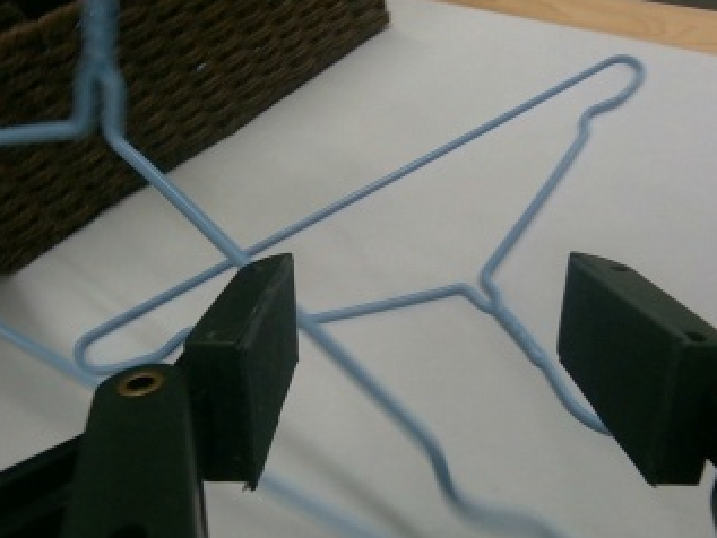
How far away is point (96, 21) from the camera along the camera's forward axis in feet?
0.99

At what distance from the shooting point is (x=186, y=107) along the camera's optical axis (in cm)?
36.1

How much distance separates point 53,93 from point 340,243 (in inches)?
7.87

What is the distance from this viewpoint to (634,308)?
0.258 feet

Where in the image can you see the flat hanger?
[491, 288]

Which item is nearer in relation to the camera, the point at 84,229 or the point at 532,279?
the point at 532,279

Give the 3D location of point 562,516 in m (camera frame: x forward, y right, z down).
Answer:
(0.172, 0.073, 0.089)

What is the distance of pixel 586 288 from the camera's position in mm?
92

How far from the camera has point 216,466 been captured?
0.07 m

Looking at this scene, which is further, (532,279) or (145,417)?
(532,279)

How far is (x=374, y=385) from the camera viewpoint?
22.3 cm

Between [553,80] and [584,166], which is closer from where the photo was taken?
[584,166]

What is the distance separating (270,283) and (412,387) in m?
0.14

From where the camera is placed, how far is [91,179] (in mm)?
344

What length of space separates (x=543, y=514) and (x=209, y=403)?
0.15 metres

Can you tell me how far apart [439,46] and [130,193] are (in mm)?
270

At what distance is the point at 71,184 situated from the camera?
337 millimetres

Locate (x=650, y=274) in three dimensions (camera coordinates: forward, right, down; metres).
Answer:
(0.224, 0.138, 0.003)
